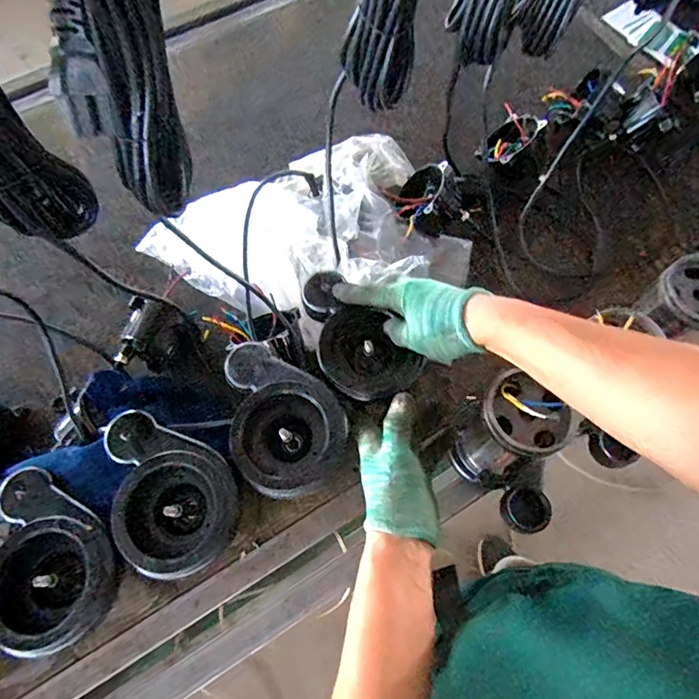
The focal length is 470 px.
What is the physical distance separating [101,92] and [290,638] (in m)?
1.308

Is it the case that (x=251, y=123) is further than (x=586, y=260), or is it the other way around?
(x=251, y=123)

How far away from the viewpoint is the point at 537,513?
23.19 inches

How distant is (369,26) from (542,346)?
0.310m

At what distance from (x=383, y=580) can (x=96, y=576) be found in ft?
0.878

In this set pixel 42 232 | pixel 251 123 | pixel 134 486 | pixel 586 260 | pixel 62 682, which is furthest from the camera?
pixel 251 123

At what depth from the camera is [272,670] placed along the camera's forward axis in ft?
3.899

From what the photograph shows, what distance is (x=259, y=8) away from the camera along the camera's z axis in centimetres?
77.9

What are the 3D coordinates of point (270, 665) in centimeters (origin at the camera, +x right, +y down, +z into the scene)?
(-19.8, 79.4, 119.4)

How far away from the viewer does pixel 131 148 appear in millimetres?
354

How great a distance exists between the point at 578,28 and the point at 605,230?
1.428 ft

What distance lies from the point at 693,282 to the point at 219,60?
0.785m

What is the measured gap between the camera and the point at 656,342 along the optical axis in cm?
34.8

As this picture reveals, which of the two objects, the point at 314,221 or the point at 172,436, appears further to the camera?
the point at 314,221

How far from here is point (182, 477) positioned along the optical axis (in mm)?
480

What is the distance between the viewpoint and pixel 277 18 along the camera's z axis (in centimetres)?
78.6

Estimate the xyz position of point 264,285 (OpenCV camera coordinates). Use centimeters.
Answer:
(-12.5, -9.3, 69.8)

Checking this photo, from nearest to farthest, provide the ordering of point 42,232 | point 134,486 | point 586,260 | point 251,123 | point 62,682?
1. point 42,232
2. point 134,486
3. point 62,682
4. point 586,260
5. point 251,123

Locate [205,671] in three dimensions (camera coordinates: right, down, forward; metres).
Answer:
(-0.175, 0.391, 0.577)

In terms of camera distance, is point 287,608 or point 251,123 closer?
point 287,608

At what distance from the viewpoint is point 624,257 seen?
76.2 centimetres

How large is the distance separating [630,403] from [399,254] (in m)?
0.437

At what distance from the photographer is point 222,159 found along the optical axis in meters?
0.862
